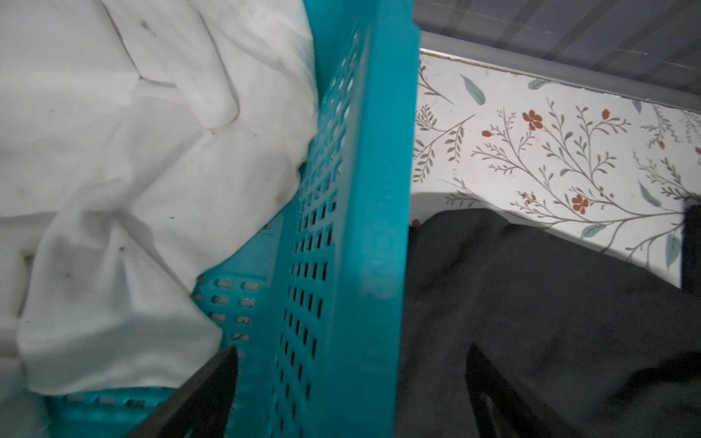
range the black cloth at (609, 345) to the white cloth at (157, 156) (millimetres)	327
